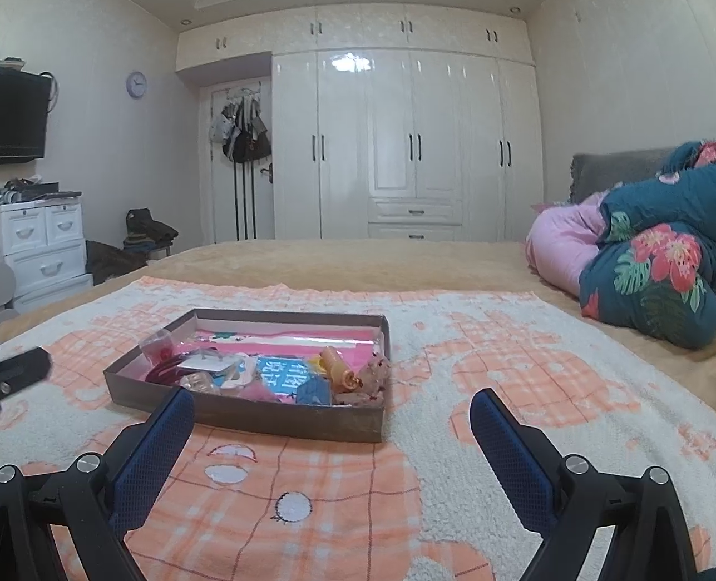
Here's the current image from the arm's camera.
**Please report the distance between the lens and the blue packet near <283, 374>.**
38.7cm

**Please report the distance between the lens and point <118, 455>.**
6.2cm

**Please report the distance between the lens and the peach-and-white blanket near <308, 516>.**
19.0cm

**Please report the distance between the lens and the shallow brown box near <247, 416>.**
28.0cm

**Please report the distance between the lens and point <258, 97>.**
299.2cm

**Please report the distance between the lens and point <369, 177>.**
272.8cm

